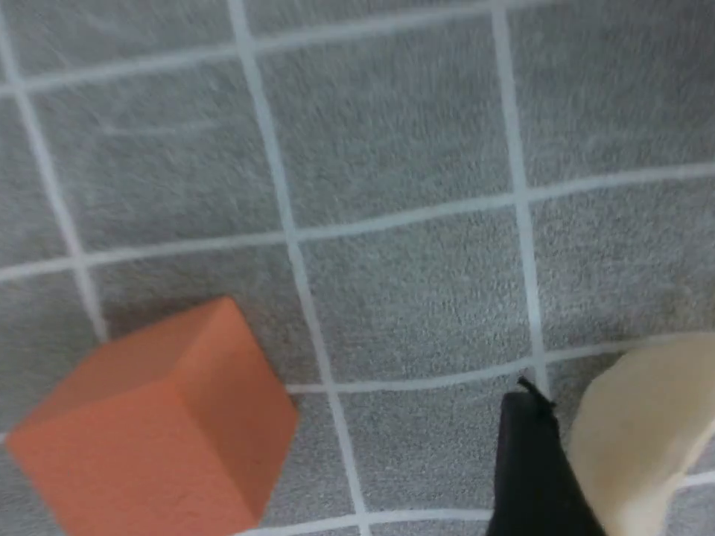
The spot at (x=513, y=128) — depth in centimetres? Digits only. 13.5
Which lies at the greater depth: the spot at (x=576, y=31) or the spot at (x=322, y=477)? spot at (x=322, y=477)
From the camera, how far is the spot at (x=336, y=162) in centimetres? Digits only. 14.0
Please report the distance between the lens and the spot at (x=485, y=363). [centimetres] Digits only. 15.1
Tell me how far into the scene the spot at (x=276, y=233) sits, measured from the camera. [centimetres] Digits only. 14.5
distance from camera to the spot at (x=42, y=130) in centimetres? Digits only. 14.3
How far is the spot at (x=322, y=477) away from the spot at (x=42, y=130) in centimetres? Digits only. 9.9
